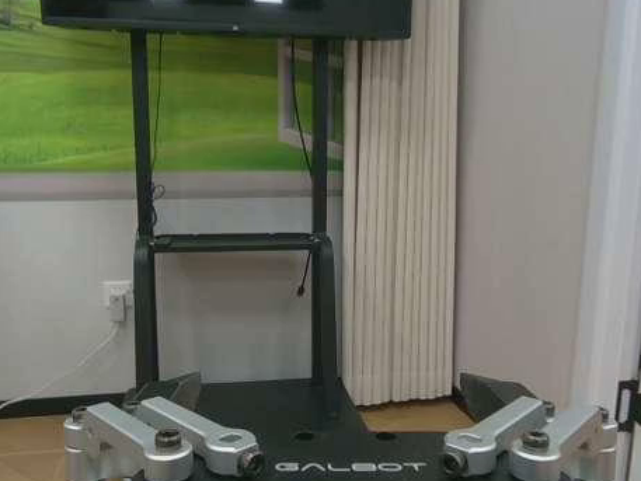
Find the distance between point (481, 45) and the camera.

1.631 metres

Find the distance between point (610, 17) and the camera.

1.151 metres

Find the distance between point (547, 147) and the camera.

1.353 metres

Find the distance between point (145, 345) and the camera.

1.471 metres

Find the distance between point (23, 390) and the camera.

1.684 metres

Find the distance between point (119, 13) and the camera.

1.396 metres

